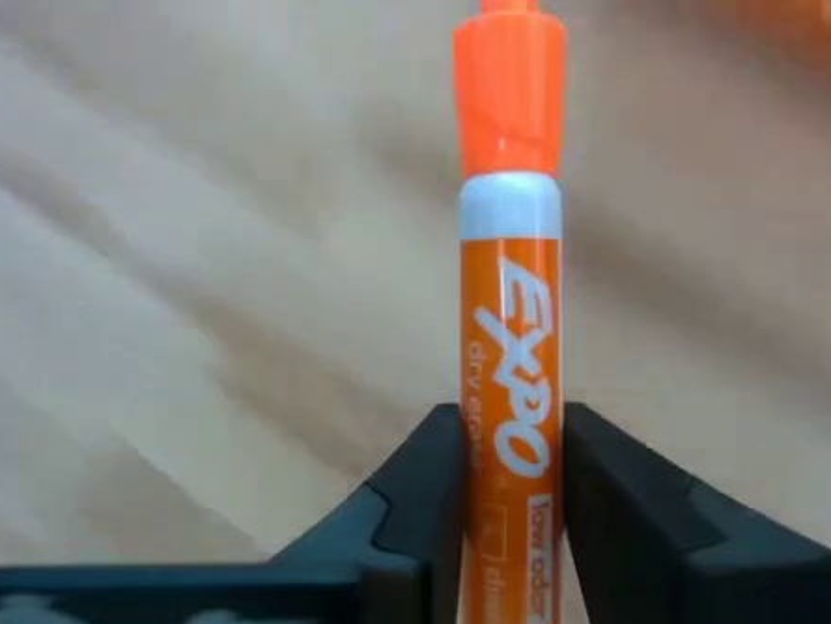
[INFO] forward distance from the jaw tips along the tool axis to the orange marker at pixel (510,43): 0.7 centimetres
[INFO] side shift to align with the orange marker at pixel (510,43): left: 0.3 centimetres
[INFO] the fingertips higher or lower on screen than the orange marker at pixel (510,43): lower
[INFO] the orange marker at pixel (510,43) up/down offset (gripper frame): up: 6.4 centimetres
